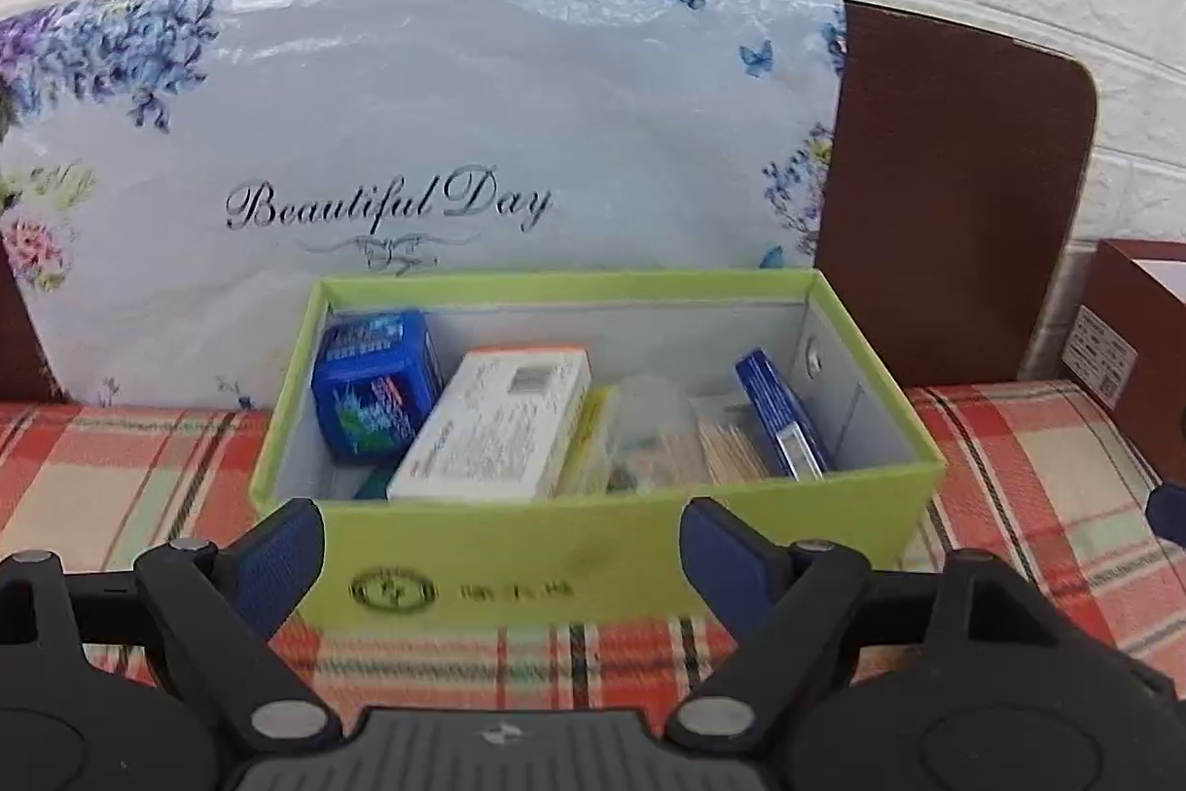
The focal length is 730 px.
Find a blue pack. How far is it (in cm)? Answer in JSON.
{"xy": [373, 378], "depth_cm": 33.8}
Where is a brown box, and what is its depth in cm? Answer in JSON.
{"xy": [1119, 356], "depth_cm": 37.8}
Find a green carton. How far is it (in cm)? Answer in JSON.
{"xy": [594, 558], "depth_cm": 27.0}
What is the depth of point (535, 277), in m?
0.38
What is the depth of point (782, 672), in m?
0.07
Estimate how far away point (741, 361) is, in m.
0.38
